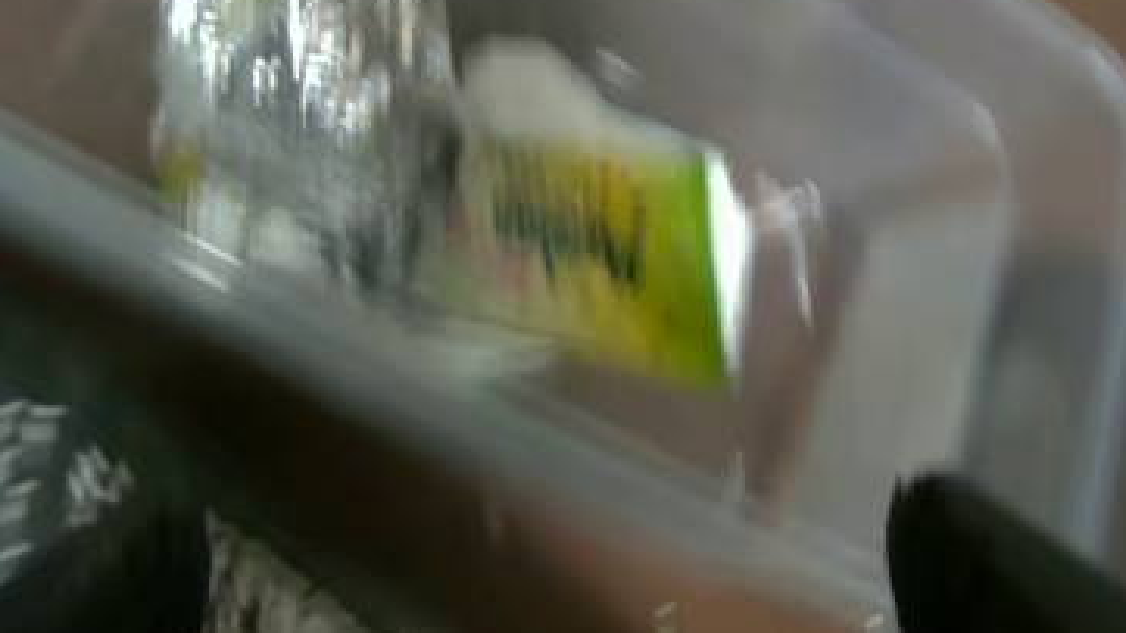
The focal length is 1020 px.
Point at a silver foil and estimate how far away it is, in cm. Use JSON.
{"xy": [307, 73], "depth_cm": 19.8}
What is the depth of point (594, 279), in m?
0.242
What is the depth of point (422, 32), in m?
0.208
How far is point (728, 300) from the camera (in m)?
0.254
